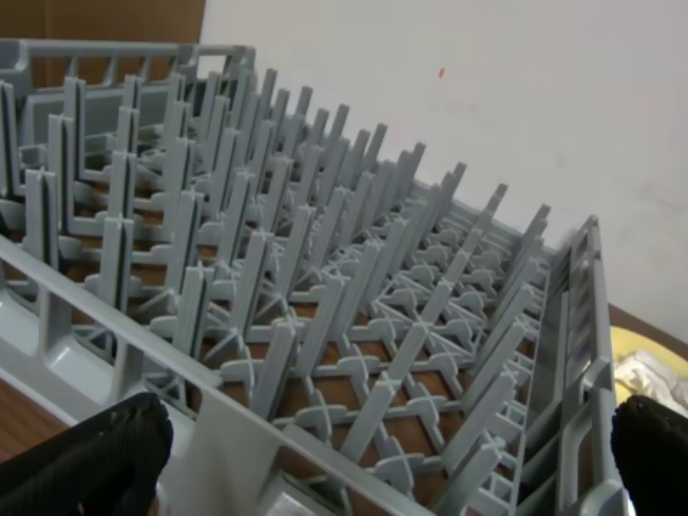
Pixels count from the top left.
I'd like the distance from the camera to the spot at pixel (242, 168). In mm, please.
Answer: The spot at pixel (242, 168) sits about 474 mm away.
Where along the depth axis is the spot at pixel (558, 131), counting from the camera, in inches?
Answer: Approximately 20.7 in.
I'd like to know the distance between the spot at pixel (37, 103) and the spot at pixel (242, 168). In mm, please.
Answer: roughly 171 mm
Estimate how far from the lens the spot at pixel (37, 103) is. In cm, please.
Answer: About 40.5 cm from the camera.
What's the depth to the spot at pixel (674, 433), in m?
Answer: Maybe 0.072 m.
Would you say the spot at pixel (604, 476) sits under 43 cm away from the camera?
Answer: yep
